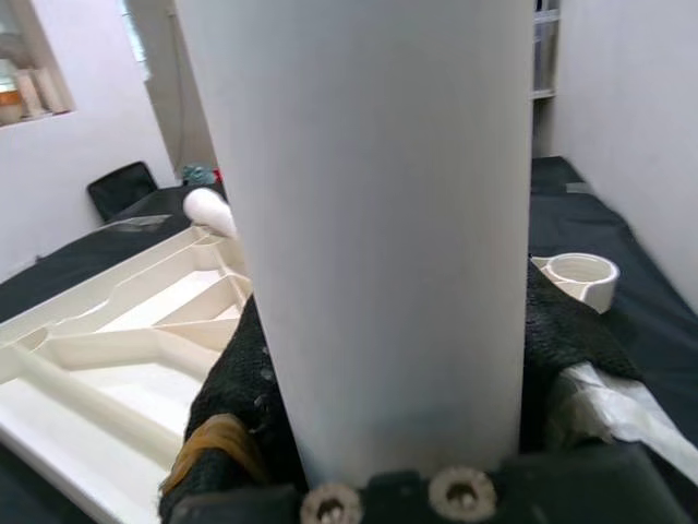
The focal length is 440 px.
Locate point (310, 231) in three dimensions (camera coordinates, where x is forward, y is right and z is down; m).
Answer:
(0.058, -0.005, -0.003)

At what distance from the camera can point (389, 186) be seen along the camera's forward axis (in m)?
0.054

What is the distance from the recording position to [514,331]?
0.061 meters

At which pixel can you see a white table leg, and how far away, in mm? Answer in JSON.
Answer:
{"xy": [371, 218], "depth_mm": 56}

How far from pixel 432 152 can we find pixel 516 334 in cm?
2.8

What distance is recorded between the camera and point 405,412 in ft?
0.197

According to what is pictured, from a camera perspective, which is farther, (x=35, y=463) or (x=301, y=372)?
(x=35, y=463)

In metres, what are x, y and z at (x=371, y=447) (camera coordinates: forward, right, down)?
(0.061, 0.003, 0.027)

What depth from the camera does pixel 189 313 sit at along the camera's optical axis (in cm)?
37.0

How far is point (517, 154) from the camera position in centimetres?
5.9

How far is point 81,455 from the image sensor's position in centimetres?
25.0

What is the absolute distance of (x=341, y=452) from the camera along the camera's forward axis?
0.061 m

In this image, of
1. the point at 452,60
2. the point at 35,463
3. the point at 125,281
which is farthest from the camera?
the point at 125,281

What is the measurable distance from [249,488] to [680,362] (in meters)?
0.402

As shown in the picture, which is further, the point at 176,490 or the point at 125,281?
the point at 125,281

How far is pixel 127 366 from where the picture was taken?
339mm
